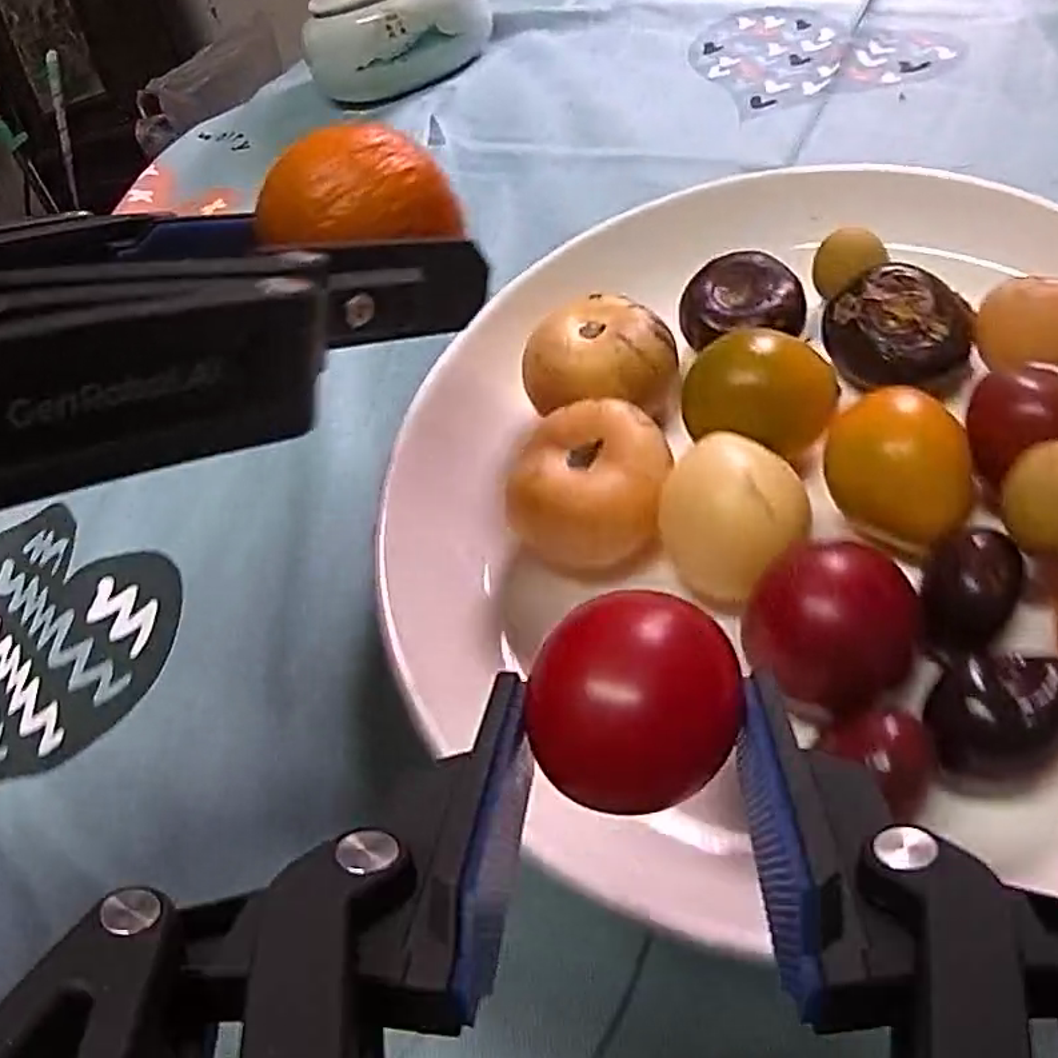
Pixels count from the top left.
Would a leftward swipe starting at the mandarin at (350, 180), as seen by the camera, head toward the red fruit at (638, 691)? No.
The arm nudges the mandarin at (350, 180) directly toward the red fruit at (638, 691). In which image direction does the mandarin at (350, 180) move, right or left? Right.
Cutting away the image from the top down, is the red fruit at (638, 691) gone before the mandarin at (350, 180)? No.
